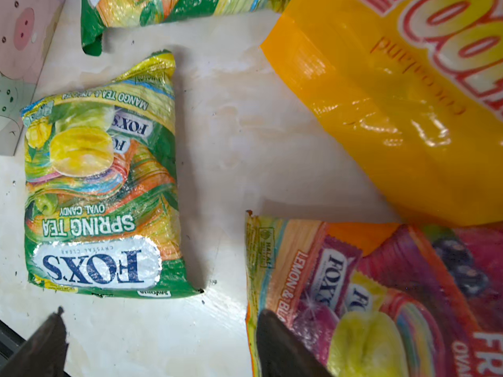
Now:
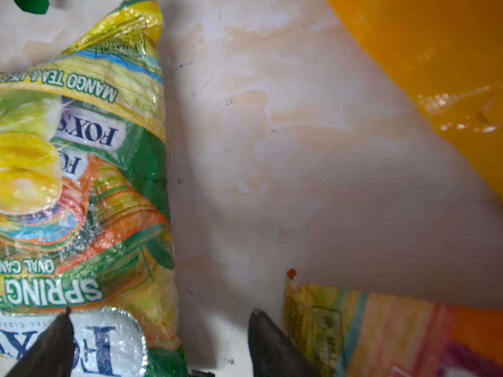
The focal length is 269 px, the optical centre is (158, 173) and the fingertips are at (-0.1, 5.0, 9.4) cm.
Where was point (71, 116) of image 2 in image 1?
[120, 117]
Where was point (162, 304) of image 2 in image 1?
[172, 230]
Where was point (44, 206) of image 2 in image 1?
[101, 170]
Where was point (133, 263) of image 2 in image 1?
[154, 204]
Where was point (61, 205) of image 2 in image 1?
[112, 169]
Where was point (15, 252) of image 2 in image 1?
[79, 201]
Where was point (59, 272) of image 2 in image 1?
[108, 212]
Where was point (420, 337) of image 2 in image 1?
[312, 236]
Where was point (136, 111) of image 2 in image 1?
[158, 115]
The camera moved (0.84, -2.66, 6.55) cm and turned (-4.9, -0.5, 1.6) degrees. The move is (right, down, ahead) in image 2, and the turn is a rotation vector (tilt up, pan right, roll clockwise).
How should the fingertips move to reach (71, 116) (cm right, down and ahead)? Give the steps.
Same point in image 1: (120, 117)
Lens distortion: small
Corrected for the turn = (120, 117) rotated by (4.9, 0.5, -1.6) degrees = (120, 94)
Shift in x = 120 − 71 = 49 px
Pixels from centre = 120 − 158 = -38 px
Depth = (focal length × move right − pixels from centre × move ahead) ÷ shift = (269 × 0.84 − (-38) × 6.55) ÷ 49 = (225.96 − (-248.9)) ÷ 49 = 474.86 ÷ 49 = 9.7 cm
Right of the camera ≈ -3.2 cm
Down from the camera ≈ -1.9 cm
Offset = (right, down, depth) − fingertips = (-3.2, -1.9, 9.7) − (-0.1, 5.0, 9.4) = (-3.1, -6.9, 0.3) cm
Is that point where the fingertips would close? no
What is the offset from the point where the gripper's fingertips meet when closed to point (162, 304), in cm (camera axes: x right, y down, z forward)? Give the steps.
Same point in image 1: (172, 230)
Lens distortion: small
Corrected for the turn = (172, 230) rotated by (4.9, 0.5, -1.6) degrees = (175, 206)
Shift in y = 206 − 304 = -98 px
Pixels from centre = 206 − 173 = 33 px
Depth = (focal length × move down − pixels from centre × move ahead) ÷ shift = (269 × (-2.66) − 33 × 6.55) ÷ (-98) = (-715.54 − 216.15) ÷ (-98) = -931.69 ÷ (-98) = 9.5 cm
Right of the camera ≈ 0.1 cm
Down from the camera ≈ 4.4 cm
Offset = (right, down, depth) − fingertips = (0.1, 4.4, 9.5) − (-0.1, 5.0, 9.4) = (0.2, -0.6, 0.1) cm
Is that point where the fingertips would close? yes
